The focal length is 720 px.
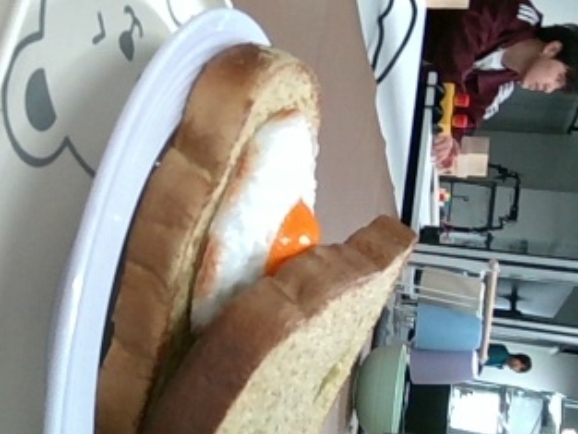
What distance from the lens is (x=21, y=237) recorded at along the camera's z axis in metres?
0.188

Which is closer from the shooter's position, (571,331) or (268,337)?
(268,337)

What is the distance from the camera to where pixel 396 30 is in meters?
1.012

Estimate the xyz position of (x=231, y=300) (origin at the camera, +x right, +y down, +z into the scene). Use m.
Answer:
(-0.018, 0.025, 0.216)

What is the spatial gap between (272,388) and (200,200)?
0.214 feet

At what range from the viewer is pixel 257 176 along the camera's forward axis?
0.734 ft

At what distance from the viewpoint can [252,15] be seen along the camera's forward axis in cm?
37.0

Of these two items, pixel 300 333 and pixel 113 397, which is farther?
pixel 300 333

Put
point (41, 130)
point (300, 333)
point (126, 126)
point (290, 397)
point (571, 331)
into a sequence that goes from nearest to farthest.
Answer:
point (126, 126)
point (41, 130)
point (300, 333)
point (290, 397)
point (571, 331)

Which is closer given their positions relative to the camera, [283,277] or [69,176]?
[69,176]

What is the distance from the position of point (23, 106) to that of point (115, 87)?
5.3cm

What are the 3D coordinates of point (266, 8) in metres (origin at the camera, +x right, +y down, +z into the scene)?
(-0.013, -0.116, 0.395)

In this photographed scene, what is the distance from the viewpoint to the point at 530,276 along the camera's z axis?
4.860 feet

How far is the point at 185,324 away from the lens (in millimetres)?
209

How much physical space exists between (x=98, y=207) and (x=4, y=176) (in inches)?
1.45

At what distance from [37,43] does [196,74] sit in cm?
4.8

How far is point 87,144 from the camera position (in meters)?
0.219

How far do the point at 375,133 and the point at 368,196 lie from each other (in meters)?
0.084

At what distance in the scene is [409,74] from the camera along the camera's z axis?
1342mm

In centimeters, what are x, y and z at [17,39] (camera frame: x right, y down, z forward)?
(-7.0, -4.6, 17.7)

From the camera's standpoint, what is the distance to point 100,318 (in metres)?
0.164

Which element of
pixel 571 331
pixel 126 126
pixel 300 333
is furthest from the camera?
pixel 571 331

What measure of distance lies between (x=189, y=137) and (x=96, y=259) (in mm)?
60
